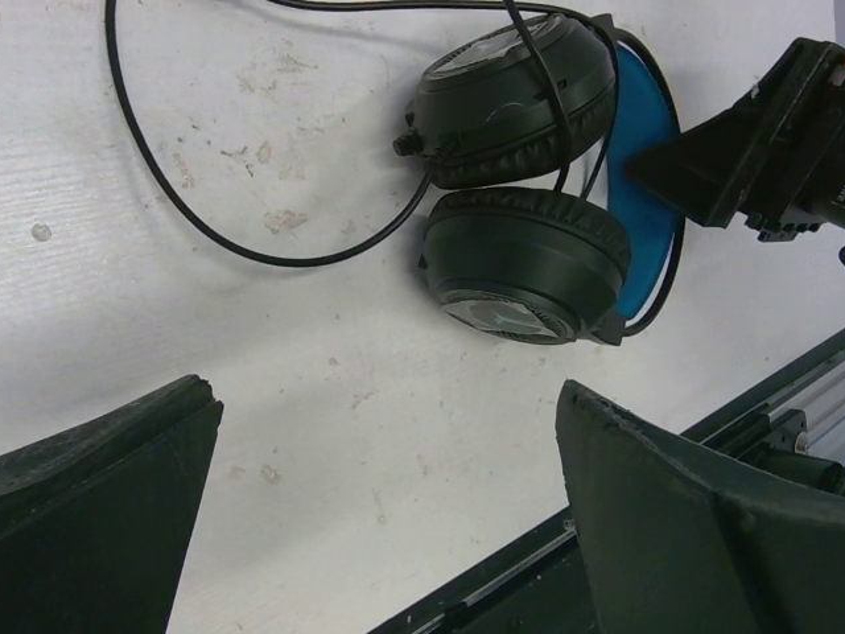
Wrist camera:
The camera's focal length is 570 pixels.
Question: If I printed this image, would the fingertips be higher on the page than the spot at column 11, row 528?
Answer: yes

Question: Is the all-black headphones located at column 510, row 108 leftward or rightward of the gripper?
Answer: right

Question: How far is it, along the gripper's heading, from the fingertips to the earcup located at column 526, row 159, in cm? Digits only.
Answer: 13.5

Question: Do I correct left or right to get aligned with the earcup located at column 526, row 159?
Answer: right

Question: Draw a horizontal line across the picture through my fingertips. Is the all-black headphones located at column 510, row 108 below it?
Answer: no

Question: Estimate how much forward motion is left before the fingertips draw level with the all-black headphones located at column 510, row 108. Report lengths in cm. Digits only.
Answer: 14.3

